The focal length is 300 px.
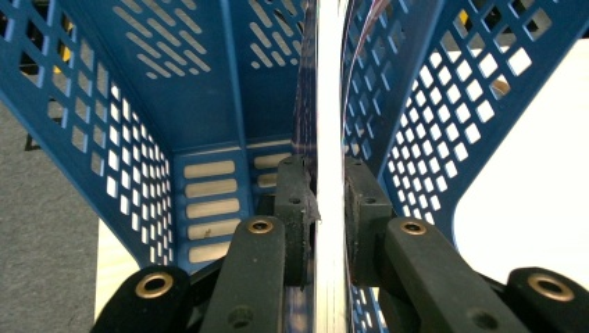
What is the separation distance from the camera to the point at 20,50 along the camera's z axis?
12.0 centimetres

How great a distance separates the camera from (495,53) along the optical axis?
0.192 metres

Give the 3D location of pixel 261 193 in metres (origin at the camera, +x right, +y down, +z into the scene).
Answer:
(-0.038, 0.031, 0.353)

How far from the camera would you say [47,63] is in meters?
0.136

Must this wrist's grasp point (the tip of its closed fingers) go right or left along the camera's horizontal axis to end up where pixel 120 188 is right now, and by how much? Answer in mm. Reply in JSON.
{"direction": "left", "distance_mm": 123}

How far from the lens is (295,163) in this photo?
0.368 ft

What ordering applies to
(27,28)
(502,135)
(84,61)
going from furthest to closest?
(502,135), (84,61), (27,28)

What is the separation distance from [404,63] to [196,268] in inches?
10.94

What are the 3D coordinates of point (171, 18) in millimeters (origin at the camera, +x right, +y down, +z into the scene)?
(-81, -97, 197)

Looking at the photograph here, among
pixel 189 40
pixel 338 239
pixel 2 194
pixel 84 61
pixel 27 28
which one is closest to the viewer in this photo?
pixel 338 239

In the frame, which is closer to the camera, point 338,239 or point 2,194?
point 338,239

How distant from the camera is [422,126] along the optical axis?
27.8 centimetres

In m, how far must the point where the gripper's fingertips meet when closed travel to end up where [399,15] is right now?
0.096

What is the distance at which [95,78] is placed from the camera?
0.182 meters

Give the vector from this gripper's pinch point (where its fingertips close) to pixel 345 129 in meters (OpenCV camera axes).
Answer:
(0.031, -0.037, 0.127)

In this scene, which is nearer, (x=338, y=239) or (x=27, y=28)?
(x=338, y=239)

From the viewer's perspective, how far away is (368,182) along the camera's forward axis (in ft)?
0.300

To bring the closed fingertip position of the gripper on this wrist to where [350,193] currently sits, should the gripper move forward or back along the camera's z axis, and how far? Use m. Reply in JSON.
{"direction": "back", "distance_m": 0.026}

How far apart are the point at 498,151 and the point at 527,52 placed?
28.0cm

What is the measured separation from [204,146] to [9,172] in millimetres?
1042

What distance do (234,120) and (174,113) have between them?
0.061 m

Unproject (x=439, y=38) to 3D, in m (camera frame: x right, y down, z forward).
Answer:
(0.115, -0.102, 0.237)

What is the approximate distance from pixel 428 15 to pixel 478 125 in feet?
0.397

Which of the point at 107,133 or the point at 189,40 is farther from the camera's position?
the point at 189,40

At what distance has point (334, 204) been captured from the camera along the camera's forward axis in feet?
0.288

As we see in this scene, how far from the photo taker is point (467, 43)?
21.4 centimetres

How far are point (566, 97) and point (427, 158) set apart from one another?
356 millimetres
